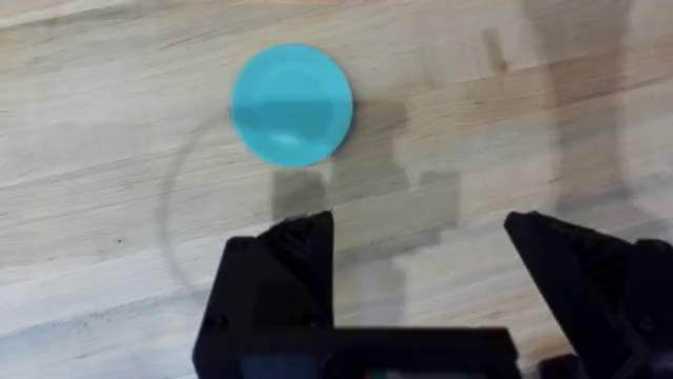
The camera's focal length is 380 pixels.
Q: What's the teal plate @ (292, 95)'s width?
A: 0.116 meters.
